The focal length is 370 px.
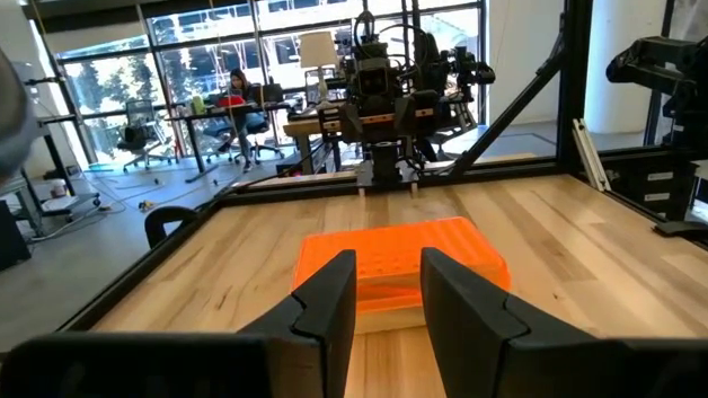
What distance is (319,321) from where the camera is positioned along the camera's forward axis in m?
0.06

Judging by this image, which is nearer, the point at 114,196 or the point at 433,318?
the point at 433,318

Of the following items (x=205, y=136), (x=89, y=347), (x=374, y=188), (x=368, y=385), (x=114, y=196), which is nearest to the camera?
(x=89, y=347)

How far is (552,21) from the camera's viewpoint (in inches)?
147.96

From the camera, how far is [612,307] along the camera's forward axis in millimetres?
355

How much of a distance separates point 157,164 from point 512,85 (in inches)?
168.96

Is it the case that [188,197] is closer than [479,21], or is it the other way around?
[188,197]

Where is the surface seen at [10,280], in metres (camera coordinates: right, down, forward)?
(-2.284, 0.540, 2.409)

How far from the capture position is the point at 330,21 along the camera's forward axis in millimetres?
3982

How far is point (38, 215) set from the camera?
9.939ft

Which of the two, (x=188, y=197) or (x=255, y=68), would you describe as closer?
(x=188, y=197)

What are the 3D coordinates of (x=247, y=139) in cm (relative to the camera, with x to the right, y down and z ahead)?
(-112.9, -63.1, 387.6)

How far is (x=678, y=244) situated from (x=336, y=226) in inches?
18.37

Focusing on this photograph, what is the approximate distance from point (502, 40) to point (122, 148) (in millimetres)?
4434

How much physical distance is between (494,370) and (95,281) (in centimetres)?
278.1

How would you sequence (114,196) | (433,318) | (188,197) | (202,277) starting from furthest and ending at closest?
(114,196) → (188,197) → (202,277) → (433,318)

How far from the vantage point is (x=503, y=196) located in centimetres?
65.9

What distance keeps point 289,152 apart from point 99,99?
2.40m

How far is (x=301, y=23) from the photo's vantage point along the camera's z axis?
3983 mm

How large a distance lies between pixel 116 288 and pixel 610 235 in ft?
2.19

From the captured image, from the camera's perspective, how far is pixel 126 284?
1.650 feet

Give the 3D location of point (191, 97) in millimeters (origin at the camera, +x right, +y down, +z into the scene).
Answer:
(-1853, -1152, 4154)

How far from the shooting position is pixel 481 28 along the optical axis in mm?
3777
